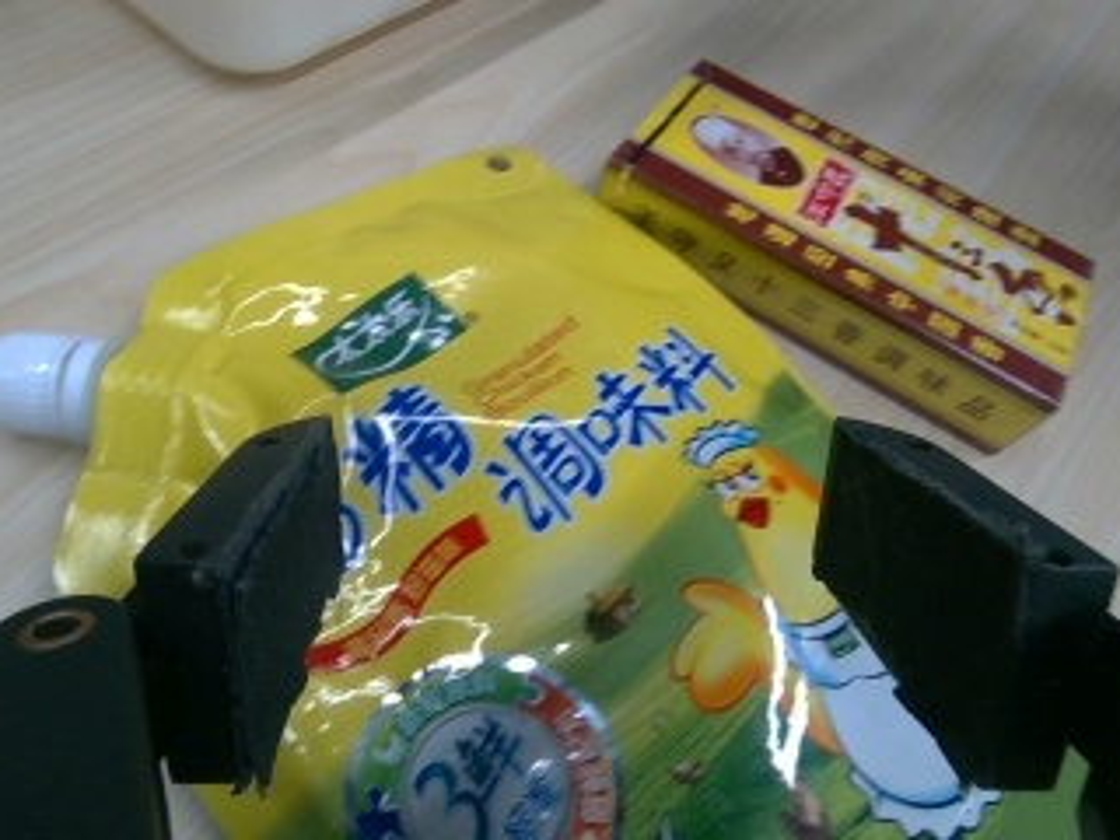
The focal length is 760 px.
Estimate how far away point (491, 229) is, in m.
0.18
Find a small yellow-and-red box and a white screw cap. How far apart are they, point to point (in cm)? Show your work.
Small yellow-and-red box: at (852, 250), depth ≈ 18.7 cm
White screw cap: at (36, 376), depth ≈ 14.1 cm
Difference across the image ≈ 17.6 cm
Depth difference = 18.7 - 14.1 = 4.6 cm
Straight-line distance = √(difference across the image² + depth difference²) = √(17.6² + 4.6²) = 18.2 cm
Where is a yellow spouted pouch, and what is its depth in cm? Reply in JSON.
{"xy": [600, 673], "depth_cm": 12.8}
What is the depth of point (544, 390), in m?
0.15
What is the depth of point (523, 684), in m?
0.13
